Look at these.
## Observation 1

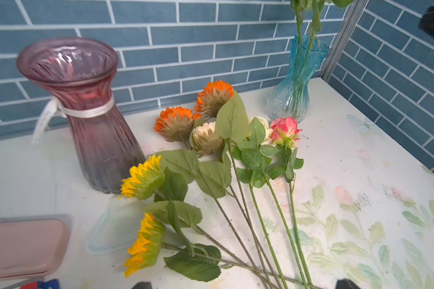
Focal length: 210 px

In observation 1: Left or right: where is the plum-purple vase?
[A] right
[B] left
B
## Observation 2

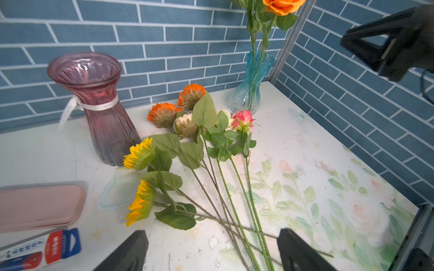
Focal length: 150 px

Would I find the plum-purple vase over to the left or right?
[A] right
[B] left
B
